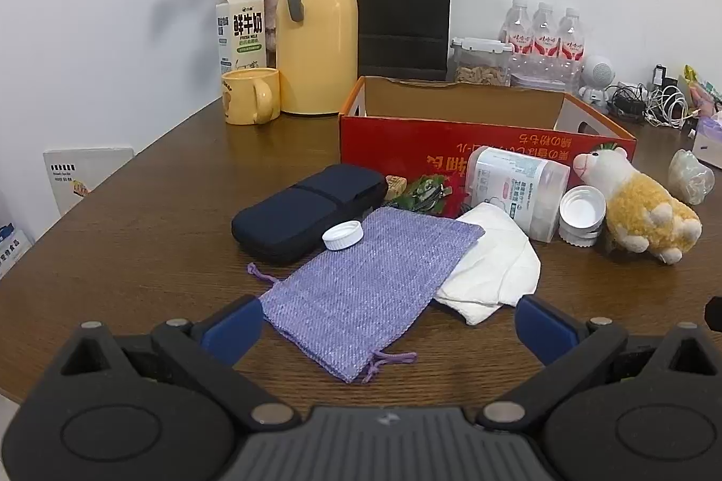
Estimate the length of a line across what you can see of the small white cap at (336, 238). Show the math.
Actual span: about 3.0 cm
Opposite edges: (323, 243), (362, 229)
Apparent span = sqrt((362 - 323)^2 + (243 - 229)^2) = 41 px
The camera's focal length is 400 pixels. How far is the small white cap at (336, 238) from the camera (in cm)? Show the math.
Depth = focal length * actual span / apparent span = 400 * 3.0 / 41 = 29.3 cm
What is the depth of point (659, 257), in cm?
28.9
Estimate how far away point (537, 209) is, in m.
0.302
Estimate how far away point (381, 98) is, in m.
0.587
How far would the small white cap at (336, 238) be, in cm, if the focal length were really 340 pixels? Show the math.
Depth = focal length * actual span / apparent span = 340 * 3.0 / 41 = 24.9 cm
